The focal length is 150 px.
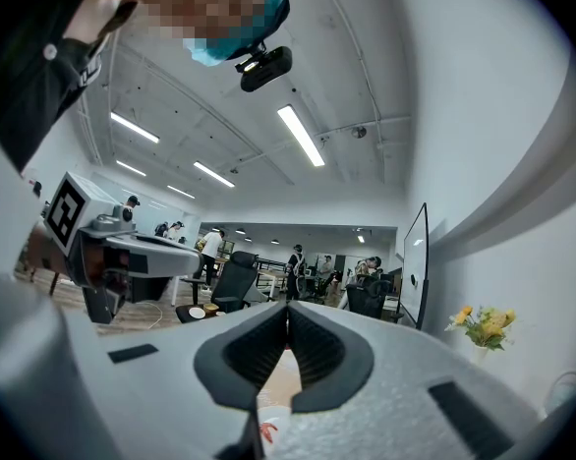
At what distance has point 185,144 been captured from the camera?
3463mm

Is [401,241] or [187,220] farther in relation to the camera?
[187,220]

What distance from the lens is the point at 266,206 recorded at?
4.54 metres

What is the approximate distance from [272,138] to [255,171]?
1.58 m

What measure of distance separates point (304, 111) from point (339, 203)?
205.4 cm

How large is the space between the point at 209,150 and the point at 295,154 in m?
2.53

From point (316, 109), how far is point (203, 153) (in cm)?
363.0

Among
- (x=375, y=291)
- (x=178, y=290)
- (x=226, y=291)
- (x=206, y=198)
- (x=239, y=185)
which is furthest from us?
(x=206, y=198)

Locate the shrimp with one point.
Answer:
(264,433)

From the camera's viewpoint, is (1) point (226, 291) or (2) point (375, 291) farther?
(1) point (226, 291)

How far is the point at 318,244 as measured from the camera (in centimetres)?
511.0

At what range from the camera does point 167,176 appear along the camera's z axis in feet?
16.84

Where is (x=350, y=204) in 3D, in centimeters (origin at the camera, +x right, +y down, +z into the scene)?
(138.8, -55.7, 314.3)

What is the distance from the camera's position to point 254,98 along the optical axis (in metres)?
1.89

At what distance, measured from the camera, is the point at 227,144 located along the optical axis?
3.31 metres

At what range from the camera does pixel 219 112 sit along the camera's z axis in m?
2.21

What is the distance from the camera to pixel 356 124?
5.400ft

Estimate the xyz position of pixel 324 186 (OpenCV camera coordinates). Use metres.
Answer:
(0.937, -1.112, 3.638)
